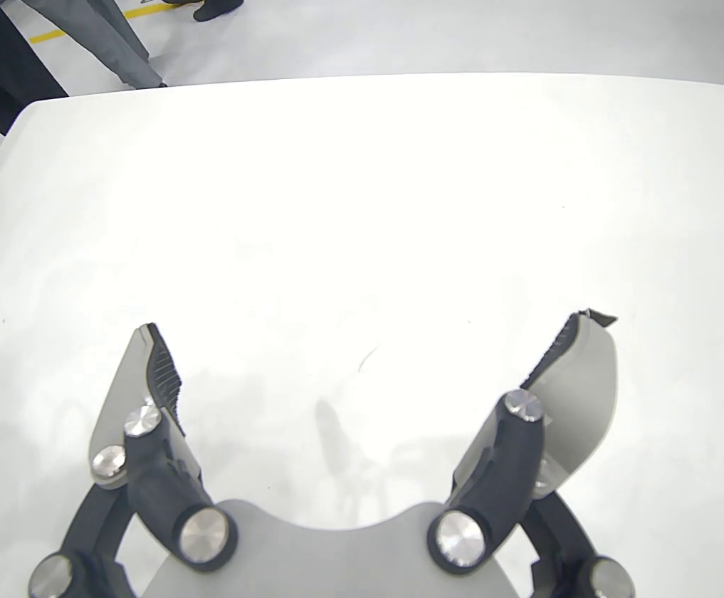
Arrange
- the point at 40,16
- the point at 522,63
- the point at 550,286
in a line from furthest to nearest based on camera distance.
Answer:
the point at 40,16, the point at 522,63, the point at 550,286

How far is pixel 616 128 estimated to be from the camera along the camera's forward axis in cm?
28.9

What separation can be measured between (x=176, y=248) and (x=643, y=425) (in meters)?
0.417

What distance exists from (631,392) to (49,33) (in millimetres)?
3271

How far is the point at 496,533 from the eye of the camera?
62mm

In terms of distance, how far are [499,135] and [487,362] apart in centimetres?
20.5

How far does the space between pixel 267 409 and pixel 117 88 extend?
1.994 metres

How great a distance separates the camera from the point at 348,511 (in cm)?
23.8

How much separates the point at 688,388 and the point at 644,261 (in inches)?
3.68

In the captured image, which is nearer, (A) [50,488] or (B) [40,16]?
(A) [50,488]

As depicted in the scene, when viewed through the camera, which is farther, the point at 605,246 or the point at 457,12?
the point at 457,12

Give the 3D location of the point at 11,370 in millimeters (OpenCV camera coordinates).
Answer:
(-382, 77, 333)

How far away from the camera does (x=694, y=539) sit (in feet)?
0.640

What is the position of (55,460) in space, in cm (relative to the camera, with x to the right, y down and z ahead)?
(-28.9, 15.1, 29.1)

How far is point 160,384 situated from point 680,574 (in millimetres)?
306

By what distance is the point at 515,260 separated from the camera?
0.889ft

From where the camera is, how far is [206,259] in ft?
1.074

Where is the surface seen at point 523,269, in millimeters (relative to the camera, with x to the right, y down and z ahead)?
(123, -24, 268)

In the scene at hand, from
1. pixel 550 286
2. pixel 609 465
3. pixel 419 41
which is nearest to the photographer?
pixel 609 465

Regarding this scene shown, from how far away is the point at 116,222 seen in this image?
0.367 metres

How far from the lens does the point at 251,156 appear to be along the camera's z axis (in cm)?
35.8

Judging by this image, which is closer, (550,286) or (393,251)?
(550,286)

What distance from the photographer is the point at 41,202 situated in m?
0.407
